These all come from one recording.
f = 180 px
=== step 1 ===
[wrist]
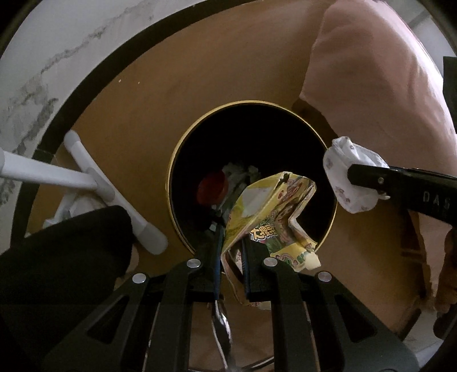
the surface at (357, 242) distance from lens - 284 millimeters.
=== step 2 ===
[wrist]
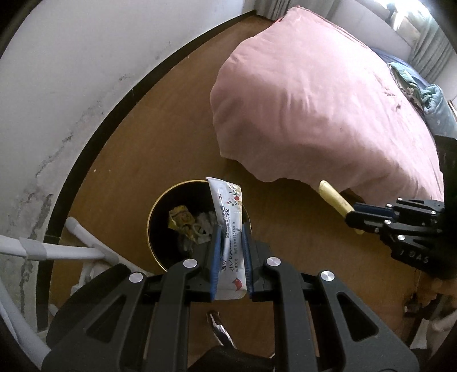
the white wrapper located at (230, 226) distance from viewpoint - 112 millimeters.
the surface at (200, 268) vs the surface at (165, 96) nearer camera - The surface at (200, 268).
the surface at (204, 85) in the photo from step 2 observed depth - 849 millimeters.
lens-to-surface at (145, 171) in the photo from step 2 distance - 654 millimeters.
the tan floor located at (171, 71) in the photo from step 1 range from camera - 309 millimeters.
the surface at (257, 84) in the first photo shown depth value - 318 millimeters.
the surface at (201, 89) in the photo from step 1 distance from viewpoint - 311 millimeters.
